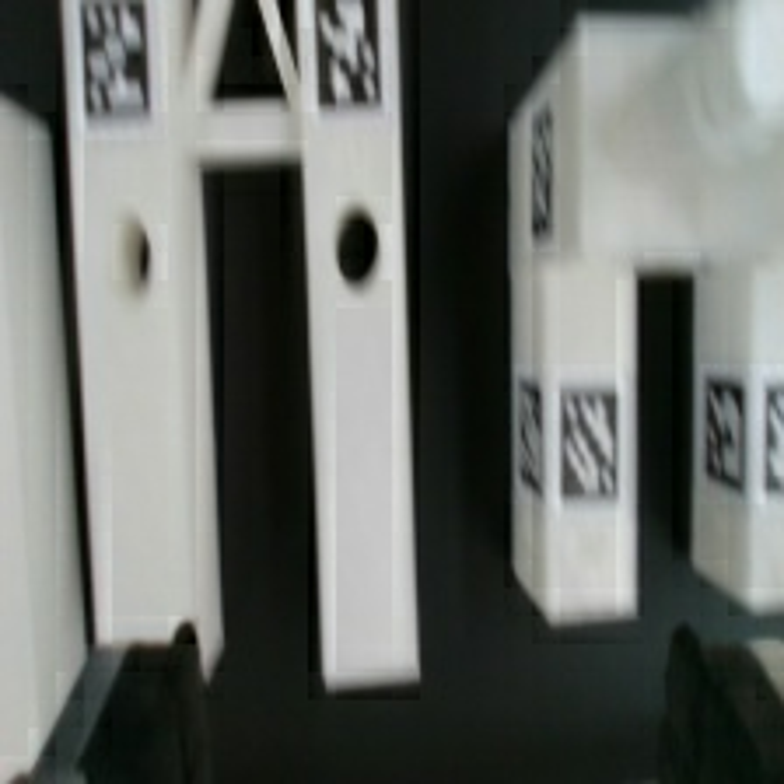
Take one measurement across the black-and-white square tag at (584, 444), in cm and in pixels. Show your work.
Physical size ≈ 1.8 cm
Opposite edges: (561, 444), (617, 444)
Apparent size = 617 − 561 = 56 px
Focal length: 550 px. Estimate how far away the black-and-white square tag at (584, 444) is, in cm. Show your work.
Distance from the camera = focal length × physical size ÷ apparent size = 550 × 1.8 ÷ 56 = 17.7 cm
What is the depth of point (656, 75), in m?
0.124
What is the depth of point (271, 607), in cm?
20.2
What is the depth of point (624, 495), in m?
0.175
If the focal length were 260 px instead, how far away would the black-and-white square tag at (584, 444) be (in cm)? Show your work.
Distance from the camera = focal length × physical size ÷ apparent size = 260 × 1.8 ÷ 56 = 8.4 cm
